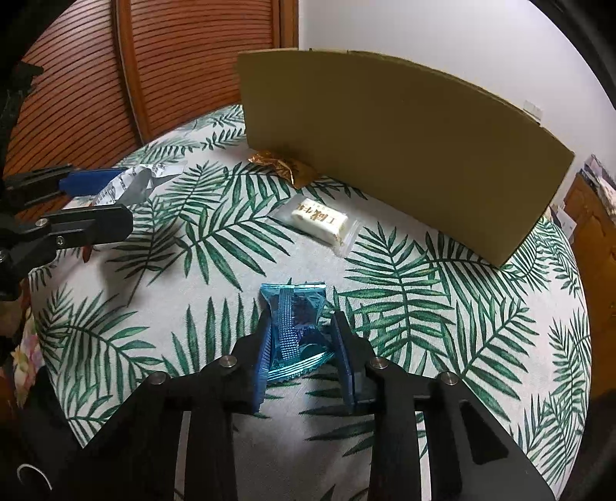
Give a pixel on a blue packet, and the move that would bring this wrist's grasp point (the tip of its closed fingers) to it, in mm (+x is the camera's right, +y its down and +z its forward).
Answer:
(292,308), offset (-6, -10, -12)

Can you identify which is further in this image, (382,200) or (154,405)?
(382,200)

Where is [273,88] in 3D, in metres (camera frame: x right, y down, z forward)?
(-0.027, -0.161, 0.185)

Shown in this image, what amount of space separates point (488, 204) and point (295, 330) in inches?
6.38

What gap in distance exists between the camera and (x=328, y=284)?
149 mm

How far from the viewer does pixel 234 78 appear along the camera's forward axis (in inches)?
29.20

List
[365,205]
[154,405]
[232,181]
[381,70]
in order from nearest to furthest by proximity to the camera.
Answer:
[154,405] → [381,70] → [365,205] → [232,181]

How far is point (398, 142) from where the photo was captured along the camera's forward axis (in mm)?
155

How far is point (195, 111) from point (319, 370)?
3.004 ft

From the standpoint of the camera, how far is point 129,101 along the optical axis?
0.474m

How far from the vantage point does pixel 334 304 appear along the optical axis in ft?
0.461

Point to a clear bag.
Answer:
(320,222)

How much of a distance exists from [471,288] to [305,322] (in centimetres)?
13.2

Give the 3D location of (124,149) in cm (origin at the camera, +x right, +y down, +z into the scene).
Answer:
(-58.0, -34.8, 55.6)

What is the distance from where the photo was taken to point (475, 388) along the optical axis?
9.9 centimetres

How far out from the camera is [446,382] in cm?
6.2

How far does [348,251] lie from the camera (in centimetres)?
16.7

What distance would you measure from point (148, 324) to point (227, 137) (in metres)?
0.274

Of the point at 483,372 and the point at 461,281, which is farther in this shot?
the point at 461,281
